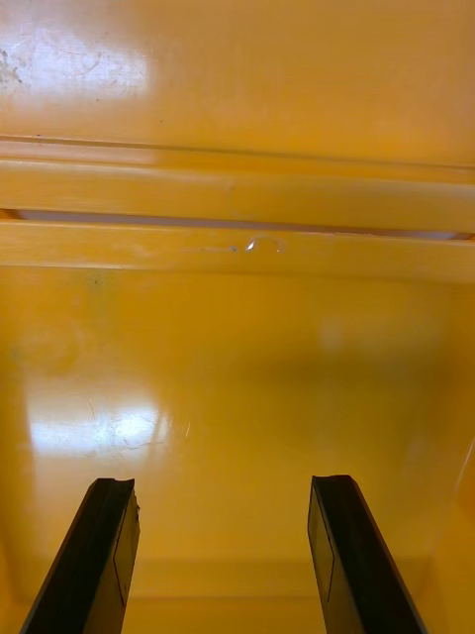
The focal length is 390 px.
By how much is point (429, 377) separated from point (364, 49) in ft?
0.555

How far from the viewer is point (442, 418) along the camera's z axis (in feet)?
0.758

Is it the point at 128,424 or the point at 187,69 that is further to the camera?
the point at 128,424

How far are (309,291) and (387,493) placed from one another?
0.155m

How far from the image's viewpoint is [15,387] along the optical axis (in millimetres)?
213

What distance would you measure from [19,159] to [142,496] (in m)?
0.211

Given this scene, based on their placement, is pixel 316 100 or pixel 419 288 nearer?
pixel 316 100

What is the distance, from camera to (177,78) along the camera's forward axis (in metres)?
0.160

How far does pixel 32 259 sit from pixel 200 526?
21.5cm

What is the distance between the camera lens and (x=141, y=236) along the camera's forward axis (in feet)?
0.400

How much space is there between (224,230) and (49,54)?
4.38 inches

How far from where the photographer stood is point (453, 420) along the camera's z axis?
23.2cm

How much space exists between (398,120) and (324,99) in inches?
1.36

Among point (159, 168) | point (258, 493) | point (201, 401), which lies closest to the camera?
point (159, 168)

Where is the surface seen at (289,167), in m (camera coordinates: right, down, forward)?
(0.027, -0.062, 0.172)

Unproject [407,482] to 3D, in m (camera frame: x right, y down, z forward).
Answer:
(0.116, 0.114, 0.250)

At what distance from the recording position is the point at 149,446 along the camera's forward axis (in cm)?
23.1

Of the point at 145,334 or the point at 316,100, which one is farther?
the point at 145,334

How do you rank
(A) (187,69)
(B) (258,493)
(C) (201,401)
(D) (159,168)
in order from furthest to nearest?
(B) (258,493) → (C) (201,401) → (A) (187,69) → (D) (159,168)

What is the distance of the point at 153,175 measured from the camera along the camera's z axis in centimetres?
11.6

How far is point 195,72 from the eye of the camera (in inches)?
6.29

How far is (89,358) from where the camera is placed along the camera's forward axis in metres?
0.208

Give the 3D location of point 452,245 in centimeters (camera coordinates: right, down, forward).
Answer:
(7.3, -2.0, 12.6)
